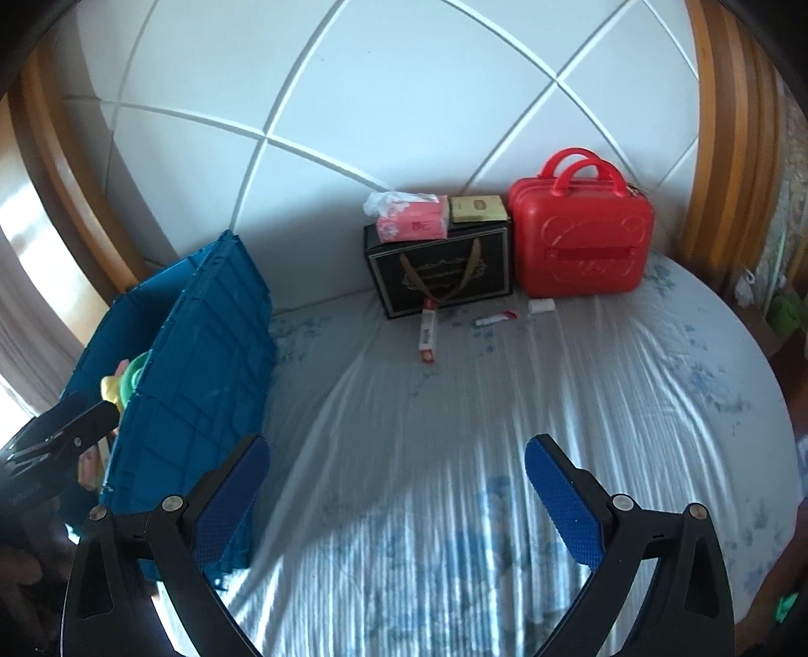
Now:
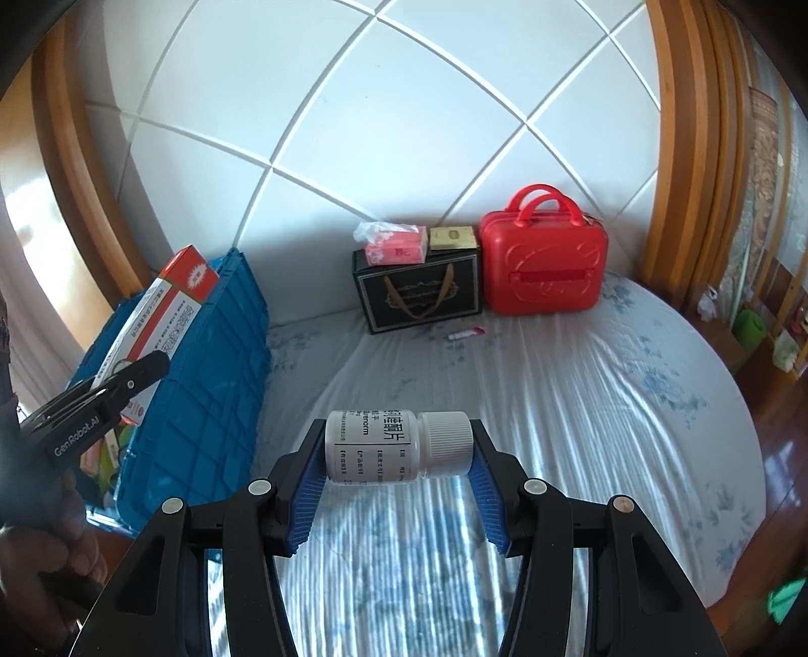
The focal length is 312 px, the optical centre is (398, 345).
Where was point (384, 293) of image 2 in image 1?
[401, 273]
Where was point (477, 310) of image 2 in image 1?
[507, 291]
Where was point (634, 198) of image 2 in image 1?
[673, 169]
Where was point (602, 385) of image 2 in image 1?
[647, 383]
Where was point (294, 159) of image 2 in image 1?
[291, 127]
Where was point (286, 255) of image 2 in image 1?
[289, 234]
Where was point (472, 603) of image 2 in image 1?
[492, 633]
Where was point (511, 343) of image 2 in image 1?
[547, 330]
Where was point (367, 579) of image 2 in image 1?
[380, 604]
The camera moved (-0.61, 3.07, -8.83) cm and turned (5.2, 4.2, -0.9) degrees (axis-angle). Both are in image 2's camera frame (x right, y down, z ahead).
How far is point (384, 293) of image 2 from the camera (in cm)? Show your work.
Match in image 1: (401, 273)
Lens distortion: small
Corrected for the turn = (401, 273) rotated by (-5.2, -4.2, 0.9) degrees = (379, 302)
Shift in y = 302 - 293 = 9 px, too small to triangulate
Depth ≈ 67.9 cm
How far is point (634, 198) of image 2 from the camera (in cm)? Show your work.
Match in image 1: (673, 169)
Lens distortion: too large to triangulate
Depth ≈ 66.3 cm
